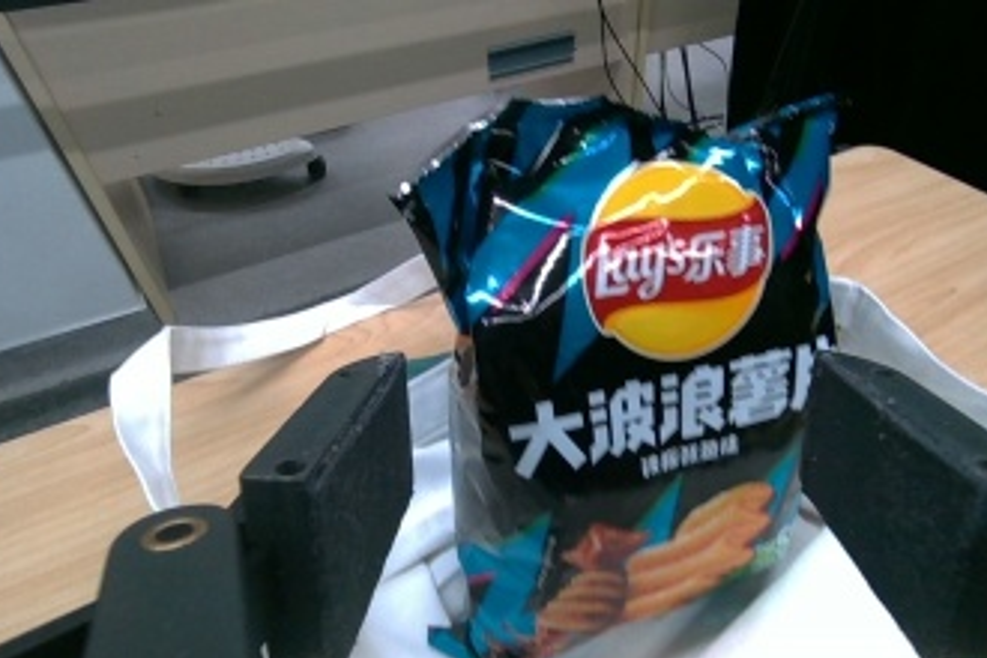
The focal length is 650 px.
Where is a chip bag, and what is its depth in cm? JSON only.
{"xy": [617, 228], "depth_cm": 18.5}
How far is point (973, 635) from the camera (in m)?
0.071
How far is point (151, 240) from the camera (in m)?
1.505
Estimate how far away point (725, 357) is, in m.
0.198
